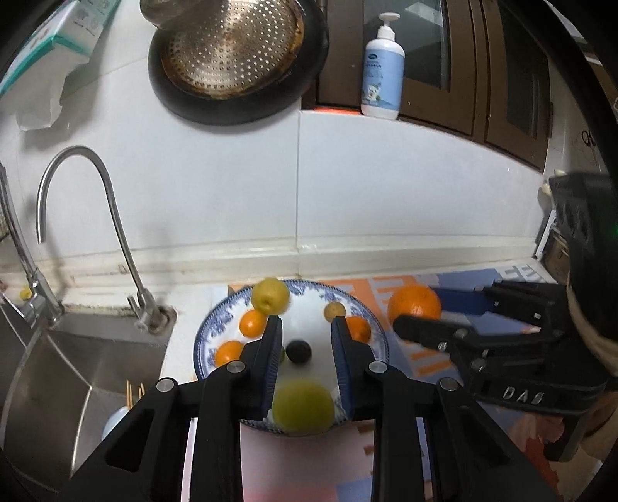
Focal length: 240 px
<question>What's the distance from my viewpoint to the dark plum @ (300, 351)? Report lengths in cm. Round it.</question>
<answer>About 23cm from the camera.</answer>
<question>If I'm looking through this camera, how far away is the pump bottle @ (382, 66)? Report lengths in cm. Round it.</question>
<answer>It's about 23cm away.</answer>
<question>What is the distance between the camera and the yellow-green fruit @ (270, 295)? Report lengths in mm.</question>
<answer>About 273mm.</answer>
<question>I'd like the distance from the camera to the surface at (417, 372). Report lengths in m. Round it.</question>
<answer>Somewhere near 0.22m.</answer>
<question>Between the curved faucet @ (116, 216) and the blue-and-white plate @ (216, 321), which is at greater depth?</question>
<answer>Probably the blue-and-white plate.</answer>
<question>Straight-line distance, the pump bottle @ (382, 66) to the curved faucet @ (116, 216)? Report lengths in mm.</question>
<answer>It's about 384mm.</answer>
